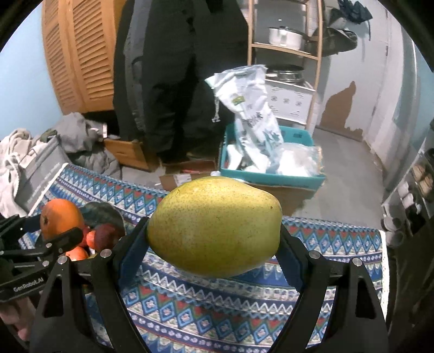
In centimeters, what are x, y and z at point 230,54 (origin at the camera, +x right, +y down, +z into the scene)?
(7.5, -43.6, 48.7)

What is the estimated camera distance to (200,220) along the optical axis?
0.277ft

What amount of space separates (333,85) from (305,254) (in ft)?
5.29

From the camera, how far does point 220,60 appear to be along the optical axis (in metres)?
0.46

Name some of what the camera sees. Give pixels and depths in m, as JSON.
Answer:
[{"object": "pear", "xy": [214, 225], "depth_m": 0.083}]

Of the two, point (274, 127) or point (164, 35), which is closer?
point (164, 35)

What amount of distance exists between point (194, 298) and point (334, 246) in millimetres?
321

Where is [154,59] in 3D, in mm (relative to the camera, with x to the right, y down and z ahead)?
(-169, -353, 401)

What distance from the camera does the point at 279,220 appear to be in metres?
0.09

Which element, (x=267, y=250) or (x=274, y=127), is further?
(x=274, y=127)

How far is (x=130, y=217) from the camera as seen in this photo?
1.219ft

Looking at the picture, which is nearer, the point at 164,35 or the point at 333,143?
the point at 164,35

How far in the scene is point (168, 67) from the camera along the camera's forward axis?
1.380 ft

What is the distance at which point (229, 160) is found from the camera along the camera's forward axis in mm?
571

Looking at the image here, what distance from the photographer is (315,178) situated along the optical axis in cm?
44.8

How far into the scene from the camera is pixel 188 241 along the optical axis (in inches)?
3.27

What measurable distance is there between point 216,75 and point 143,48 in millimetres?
262

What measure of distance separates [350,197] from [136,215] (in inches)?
45.85
